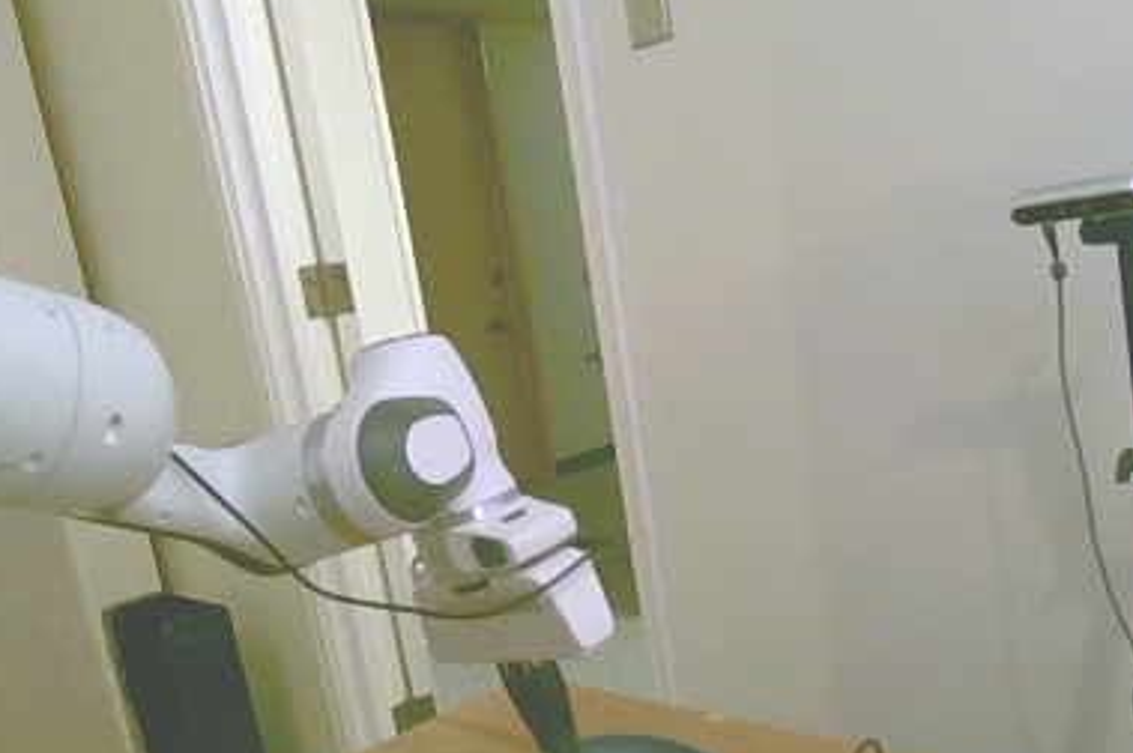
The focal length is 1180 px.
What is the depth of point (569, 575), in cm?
83.7
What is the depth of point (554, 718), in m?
0.92
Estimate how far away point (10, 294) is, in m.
0.53
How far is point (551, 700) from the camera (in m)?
0.91
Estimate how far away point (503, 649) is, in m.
0.90
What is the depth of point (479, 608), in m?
0.91
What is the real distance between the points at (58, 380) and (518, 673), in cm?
44.2
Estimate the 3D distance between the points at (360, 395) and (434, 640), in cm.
25.1
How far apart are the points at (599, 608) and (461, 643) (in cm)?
15.1
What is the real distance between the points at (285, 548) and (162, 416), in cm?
21.9
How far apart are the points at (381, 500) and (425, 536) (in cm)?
10.8
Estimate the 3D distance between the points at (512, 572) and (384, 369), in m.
0.17
